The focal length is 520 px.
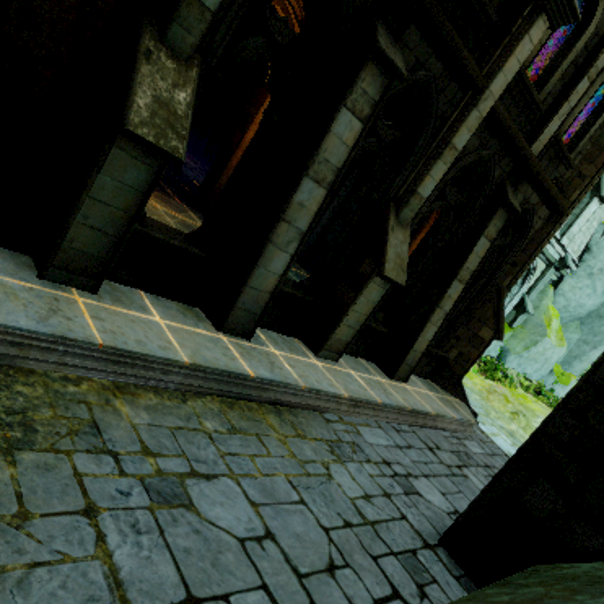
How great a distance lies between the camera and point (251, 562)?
4432 millimetres

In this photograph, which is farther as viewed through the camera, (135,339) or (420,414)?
(420,414)

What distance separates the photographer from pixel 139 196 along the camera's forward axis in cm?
629

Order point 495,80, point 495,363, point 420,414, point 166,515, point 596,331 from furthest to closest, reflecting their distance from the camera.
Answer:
point 596,331, point 495,363, point 420,414, point 495,80, point 166,515

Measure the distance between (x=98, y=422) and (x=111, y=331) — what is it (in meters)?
1.36

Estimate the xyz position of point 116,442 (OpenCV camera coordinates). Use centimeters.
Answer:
(-172, 133, 486)

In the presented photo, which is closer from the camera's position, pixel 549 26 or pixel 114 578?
pixel 114 578

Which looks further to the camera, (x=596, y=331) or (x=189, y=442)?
(x=596, y=331)

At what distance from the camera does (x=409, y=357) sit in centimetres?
1164

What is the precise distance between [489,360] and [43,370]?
1947cm

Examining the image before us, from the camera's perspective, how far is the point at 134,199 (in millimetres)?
6284

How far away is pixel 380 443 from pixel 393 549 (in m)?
2.81

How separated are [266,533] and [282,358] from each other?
3.89 meters

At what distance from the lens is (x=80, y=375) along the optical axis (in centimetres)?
547

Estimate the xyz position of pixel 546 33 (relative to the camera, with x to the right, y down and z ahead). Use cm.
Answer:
(445, -481, 971)

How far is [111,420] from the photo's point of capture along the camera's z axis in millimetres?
5093

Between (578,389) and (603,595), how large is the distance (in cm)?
590

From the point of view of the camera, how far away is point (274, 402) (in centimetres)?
758

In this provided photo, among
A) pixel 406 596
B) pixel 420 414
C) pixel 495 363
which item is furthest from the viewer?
pixel 495 363

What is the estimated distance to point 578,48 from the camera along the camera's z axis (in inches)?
410

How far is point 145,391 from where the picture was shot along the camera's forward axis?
19.4 ft

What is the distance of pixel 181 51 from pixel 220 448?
4.44 metres

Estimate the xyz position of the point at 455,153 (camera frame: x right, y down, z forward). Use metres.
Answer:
(2.76, -2.60, 9.46)
